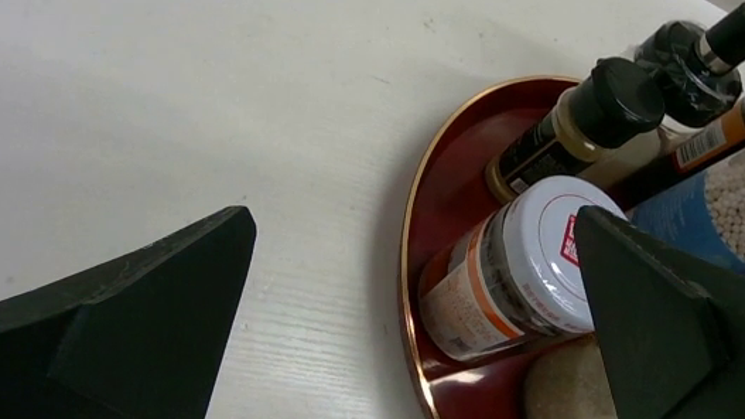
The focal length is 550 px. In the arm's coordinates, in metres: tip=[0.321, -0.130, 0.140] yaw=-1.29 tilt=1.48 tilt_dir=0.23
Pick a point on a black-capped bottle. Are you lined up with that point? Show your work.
Black-capped bottle: at (609, 101)
Going straight down, the gripper lands at: (285, 335)
Error right in the image: about 0.106 m
Error up in the image: about 0.090 m
Image right, in the arm's axes = (cos(yaw), sin(yaw)) = (cos(-1.29), sin(-1.29)) = (0.277, -0.961)
Image up, in the arm's axes = (-sin(yaw), cos(yaw)) = (0.961, 0.277)
Move = error right * image right + error up * image up = 0.106 * (0.277, -0.961) + 0.090 * (0.961, 0.277) = (0.116, -0.077) m
New position = tip + move = (0.321, -0.130) + (0.116, -0.077) = (0.437, -0.207) m
Distance to move = sqrt(0.116^2 + (-0.077)^2) = 0.139 m
Lined up (within 0.02 m)? 0.139 >= 0.02, so no
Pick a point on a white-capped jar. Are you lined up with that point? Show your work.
White-capped jar: at (532, 263)
Going straight down, the gripper lands at: (285, 335)
Error right in the image: about 0.062 m
Error up in the image: about 0.008 m
Image right, in the arm's axes = (cos(yaw), sin(yaw)) = (cos(-1.29), sin(-1.29)) = (0.277, -0.961)
Image up, in the arm's axes = (-sin(yaw), cos(yaw)) = (0.961, 0.277)
Move = error right * image right + error up * image up = 0.062 * (0.277, -0.961) + 0.008 * (0.961, 0.277) = (0.025, -0.057) m
New position = tip + move = (0.321, -0.130) + (0.025, -0.057) = (0.346, -0.187) m
Distance to move = sqrt(0.025^2 + (-0.057)^2) = 0.062 m
Lined up (within 0.02 m)? 0.062 >= 0.02, so no
